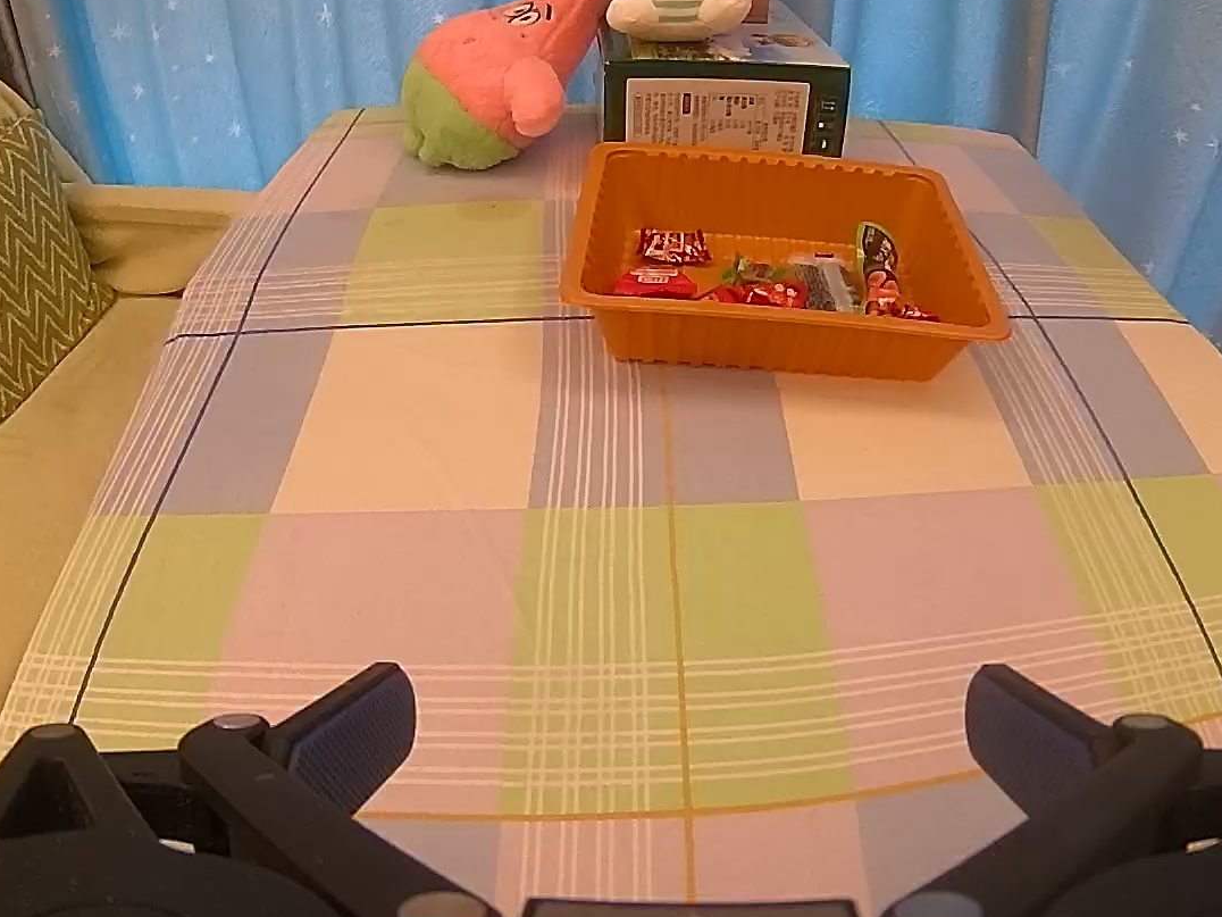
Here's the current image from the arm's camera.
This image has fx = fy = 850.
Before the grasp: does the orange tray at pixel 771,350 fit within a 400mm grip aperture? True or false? True
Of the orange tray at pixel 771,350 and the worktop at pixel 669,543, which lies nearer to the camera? The worktop
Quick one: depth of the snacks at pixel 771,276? 59.1cm
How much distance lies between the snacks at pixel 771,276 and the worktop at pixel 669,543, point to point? 24.3cm
